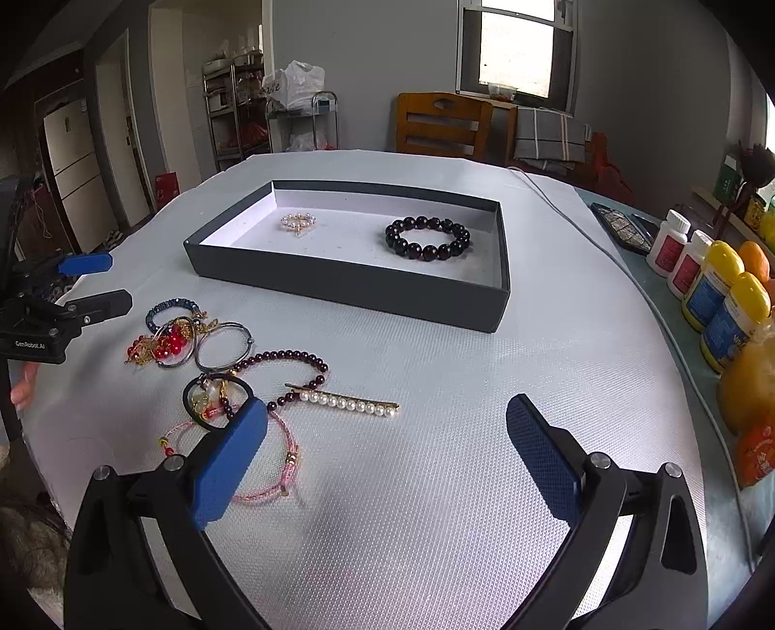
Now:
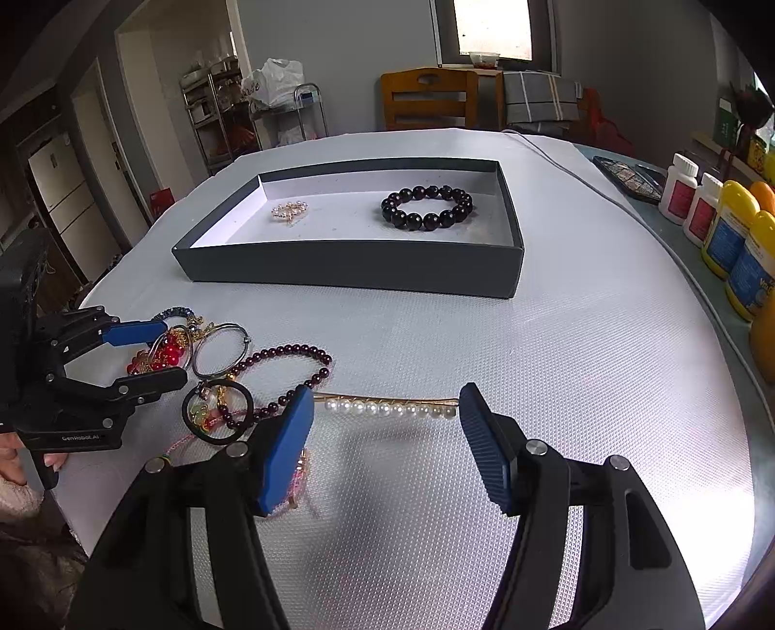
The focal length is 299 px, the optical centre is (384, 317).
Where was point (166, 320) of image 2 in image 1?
[170, 309]
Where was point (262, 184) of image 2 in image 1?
[274, 191]
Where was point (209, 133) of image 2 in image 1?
[222, 124]
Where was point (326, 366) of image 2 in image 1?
[322, 374]
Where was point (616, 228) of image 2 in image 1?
[601, 276]
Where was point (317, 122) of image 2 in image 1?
[330, 131]
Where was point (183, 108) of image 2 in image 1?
[201, 95]
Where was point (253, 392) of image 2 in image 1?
[254, 389]
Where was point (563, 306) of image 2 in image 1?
[539, 345]
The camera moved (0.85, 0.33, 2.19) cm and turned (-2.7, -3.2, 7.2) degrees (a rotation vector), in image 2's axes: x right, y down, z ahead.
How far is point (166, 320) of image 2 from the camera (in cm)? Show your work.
In image 1: (170, 309)
Lens distortion: too large to triangulate
Depth: about 22.1 cm
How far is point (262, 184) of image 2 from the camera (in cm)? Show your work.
In image 1: (274, 191)
Lens distortion: too large to triangulate
Depth: about 34.2 cm
